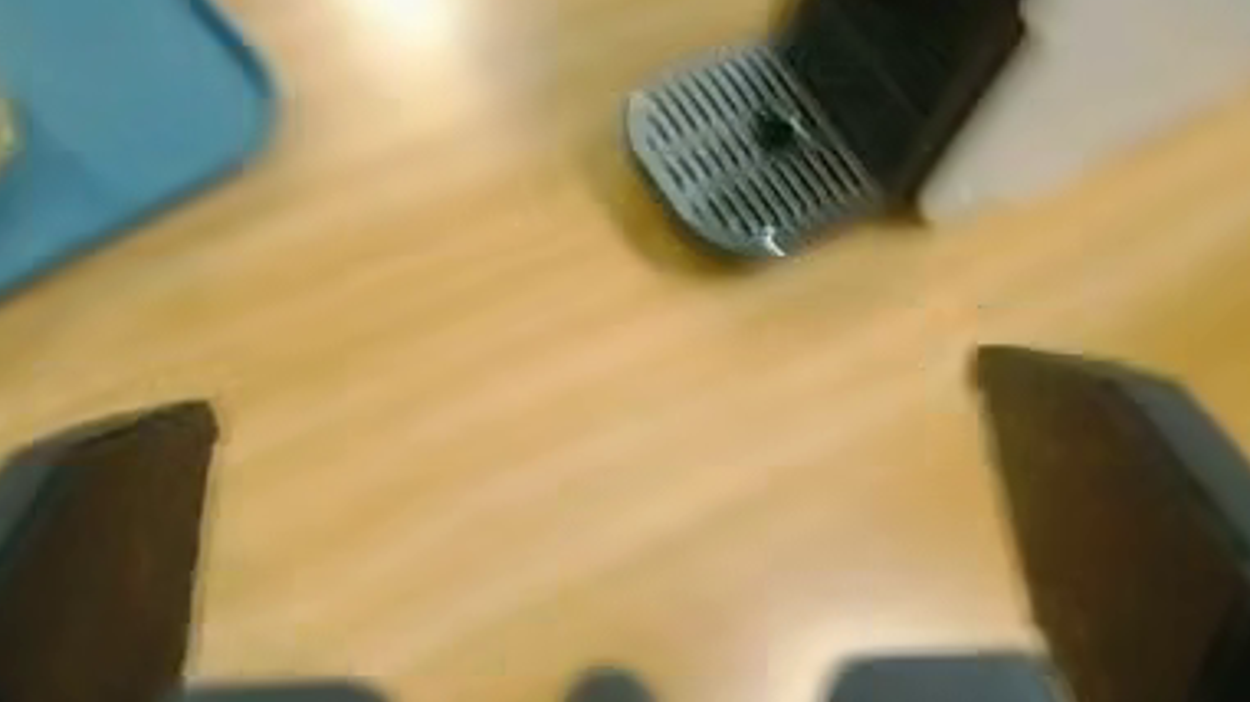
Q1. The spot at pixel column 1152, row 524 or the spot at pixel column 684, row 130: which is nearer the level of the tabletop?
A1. spot at pixel column 684, row 130

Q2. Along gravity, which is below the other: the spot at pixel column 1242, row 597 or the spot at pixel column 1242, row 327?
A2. spot at pixel column 1242, row 327

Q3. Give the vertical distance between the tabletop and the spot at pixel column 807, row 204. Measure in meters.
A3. 0.023

